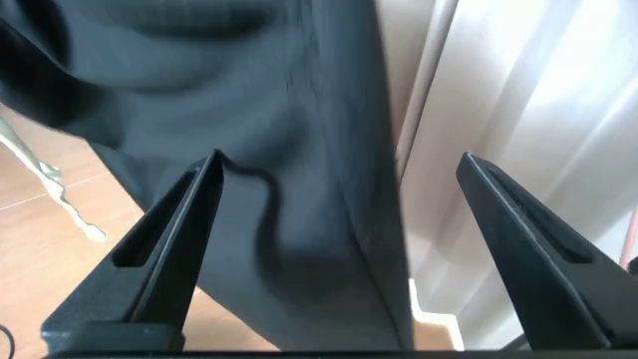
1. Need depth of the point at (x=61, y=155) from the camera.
About 148.6 cm
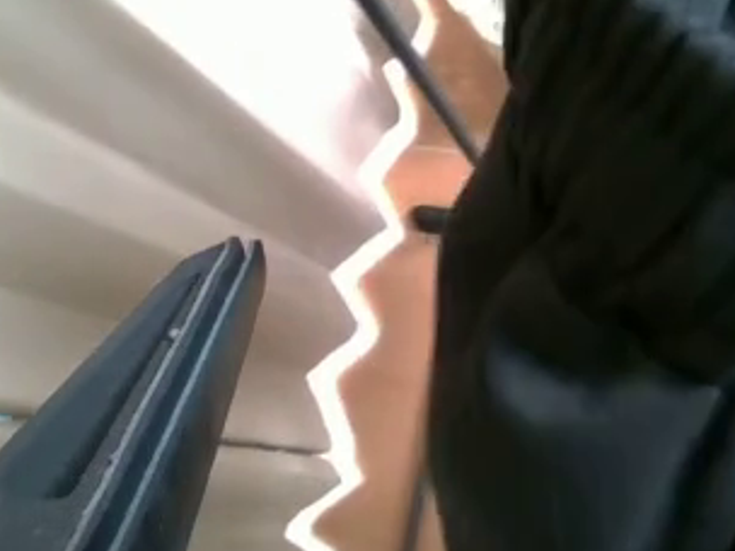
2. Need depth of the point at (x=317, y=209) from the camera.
About 118.2 cm
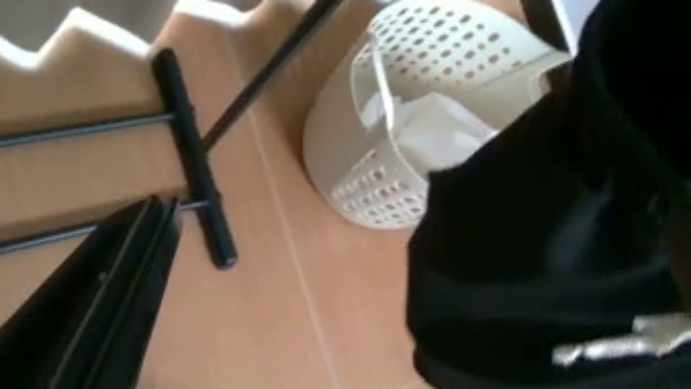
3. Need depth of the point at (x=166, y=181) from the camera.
About 117.0 cm
